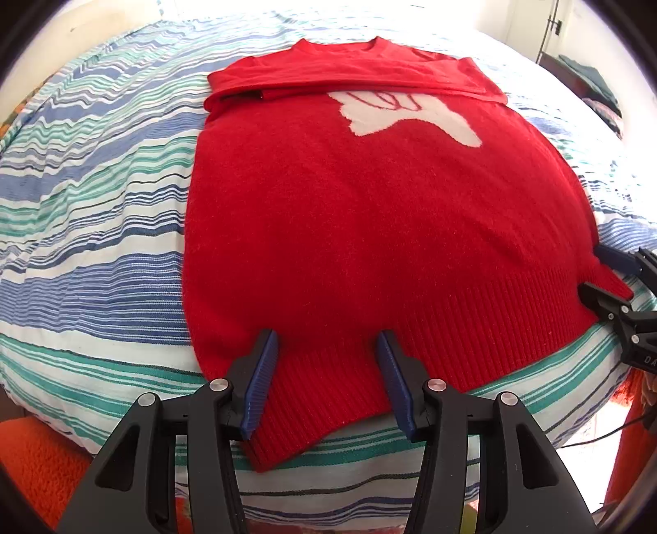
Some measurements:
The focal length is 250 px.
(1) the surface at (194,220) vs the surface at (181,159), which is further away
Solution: The surface at (181,159)
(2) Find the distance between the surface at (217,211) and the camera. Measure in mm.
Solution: About 127 millimetres
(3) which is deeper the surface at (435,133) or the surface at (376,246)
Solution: The surface at (435,133)
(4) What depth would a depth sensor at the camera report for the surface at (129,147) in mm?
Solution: About 190 millimetres
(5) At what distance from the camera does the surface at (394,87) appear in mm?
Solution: About 199 millimetres
